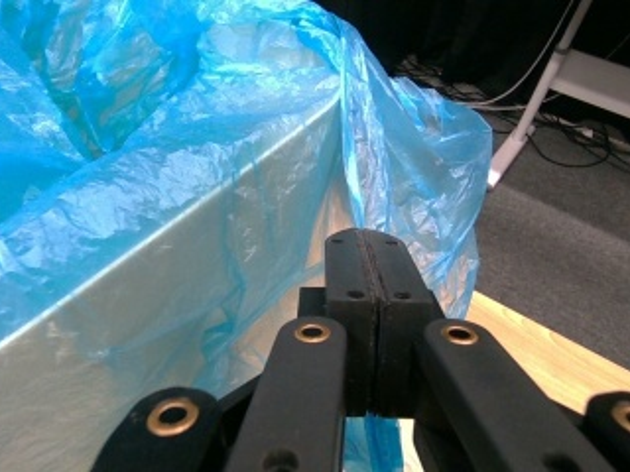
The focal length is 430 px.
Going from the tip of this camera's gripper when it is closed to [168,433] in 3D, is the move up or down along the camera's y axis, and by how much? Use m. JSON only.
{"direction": "down", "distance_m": 0.019}

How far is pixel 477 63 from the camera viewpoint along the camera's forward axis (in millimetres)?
1851

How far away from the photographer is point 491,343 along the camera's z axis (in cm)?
6.7

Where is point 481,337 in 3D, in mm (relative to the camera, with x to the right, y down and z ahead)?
(27, 16, 69)

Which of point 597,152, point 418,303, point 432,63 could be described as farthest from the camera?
point 432,63

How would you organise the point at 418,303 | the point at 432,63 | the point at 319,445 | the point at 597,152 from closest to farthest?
1. the point at 319,445
2. the point at 418,303
3. the point at 597,152
4. the point at 432,63

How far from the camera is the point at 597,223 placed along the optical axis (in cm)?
142.0

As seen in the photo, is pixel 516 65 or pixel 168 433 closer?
pixel 168 433

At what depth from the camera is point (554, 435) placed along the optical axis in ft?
0.164

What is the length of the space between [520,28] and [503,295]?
1142 millimetres

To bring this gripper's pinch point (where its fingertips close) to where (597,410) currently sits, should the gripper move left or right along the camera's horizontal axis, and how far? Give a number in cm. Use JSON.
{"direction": "right", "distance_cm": 2.7}

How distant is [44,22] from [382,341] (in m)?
0.192

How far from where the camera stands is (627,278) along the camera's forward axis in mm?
1268

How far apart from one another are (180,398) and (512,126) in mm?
1954

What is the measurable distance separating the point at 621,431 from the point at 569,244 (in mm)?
1506

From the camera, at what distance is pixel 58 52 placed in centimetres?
18.0

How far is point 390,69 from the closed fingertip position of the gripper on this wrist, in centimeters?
197.2

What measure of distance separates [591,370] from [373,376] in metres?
0.403

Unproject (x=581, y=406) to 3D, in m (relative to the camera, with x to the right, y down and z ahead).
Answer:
(0.233, 0.149, 0.365)

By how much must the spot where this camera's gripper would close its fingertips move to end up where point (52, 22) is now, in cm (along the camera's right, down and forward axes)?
(-12.0, -9.5, 6.6)

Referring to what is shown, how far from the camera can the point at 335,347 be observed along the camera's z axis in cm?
6.7

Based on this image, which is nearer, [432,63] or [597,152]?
[597,152]

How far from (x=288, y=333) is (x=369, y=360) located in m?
0.019

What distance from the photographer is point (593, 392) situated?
1.227ft

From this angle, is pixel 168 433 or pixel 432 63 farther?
pixel 432 63

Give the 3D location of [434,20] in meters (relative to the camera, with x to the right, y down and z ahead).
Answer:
(0.525, -0.950, 1.863)

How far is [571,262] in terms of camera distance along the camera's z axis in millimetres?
1295
